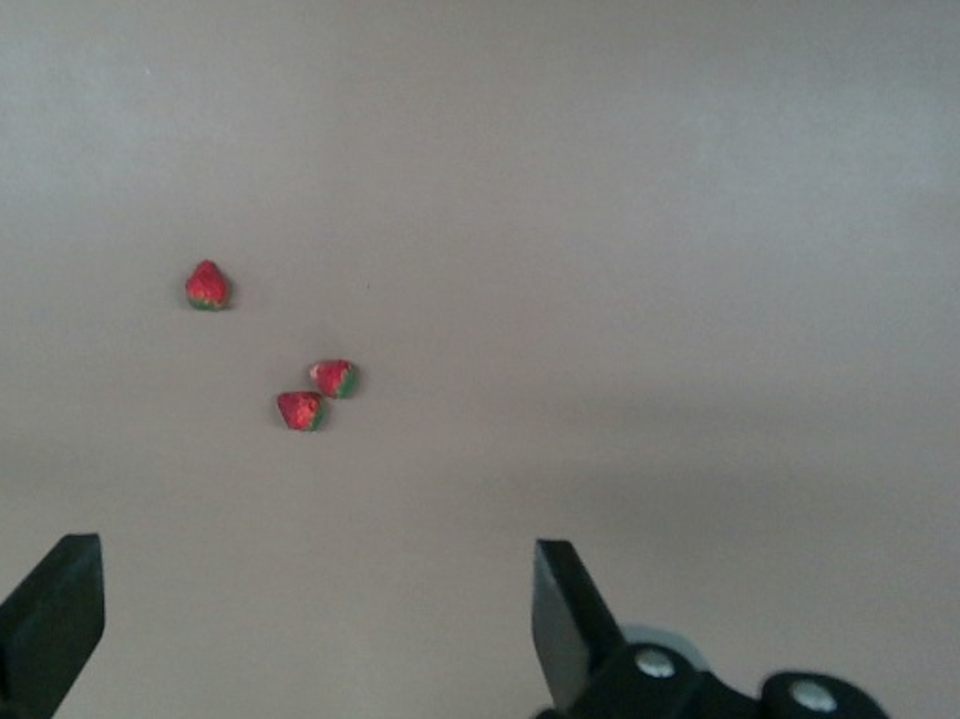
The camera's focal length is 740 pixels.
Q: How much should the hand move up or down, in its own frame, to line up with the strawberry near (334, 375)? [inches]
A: 2.2 down
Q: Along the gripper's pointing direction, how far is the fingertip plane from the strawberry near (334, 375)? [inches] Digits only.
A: 16.1
